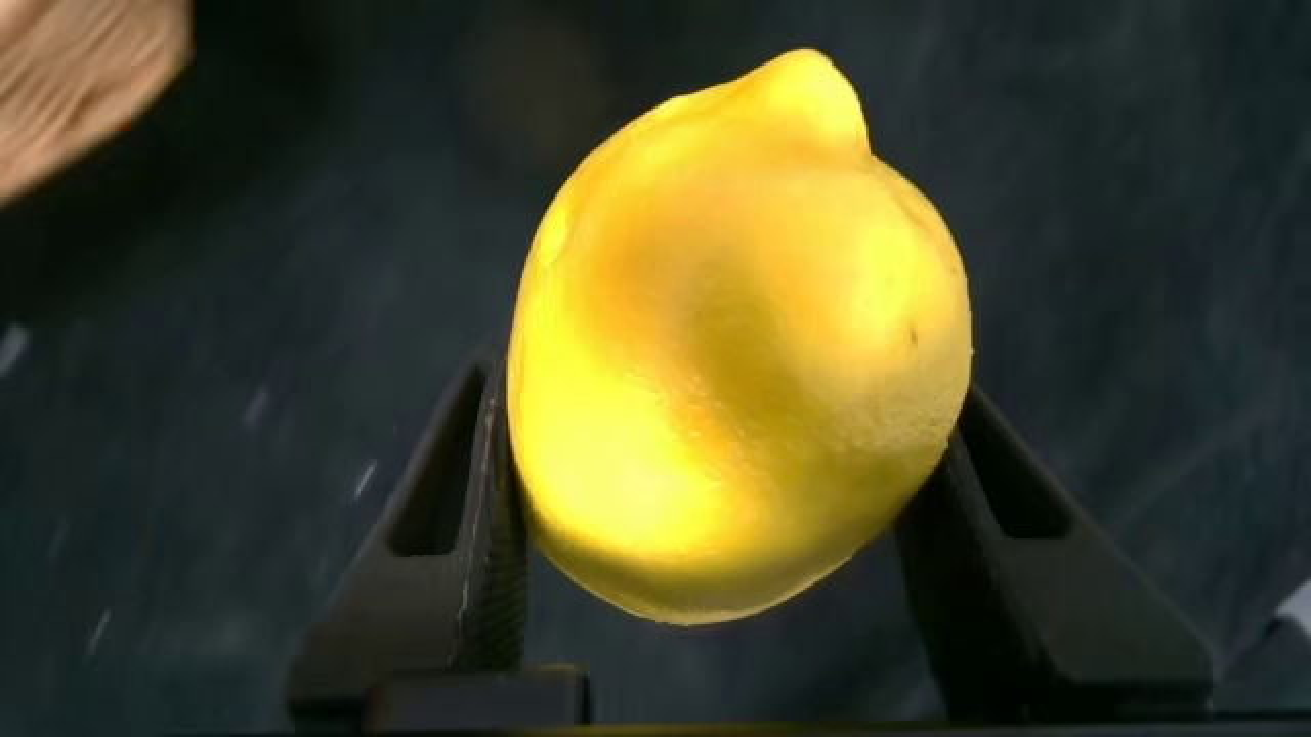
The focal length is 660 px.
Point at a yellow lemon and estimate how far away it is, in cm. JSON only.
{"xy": [740, 377], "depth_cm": 6.6}
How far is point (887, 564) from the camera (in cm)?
26.6
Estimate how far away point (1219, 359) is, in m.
0.300
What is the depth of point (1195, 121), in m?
0.266
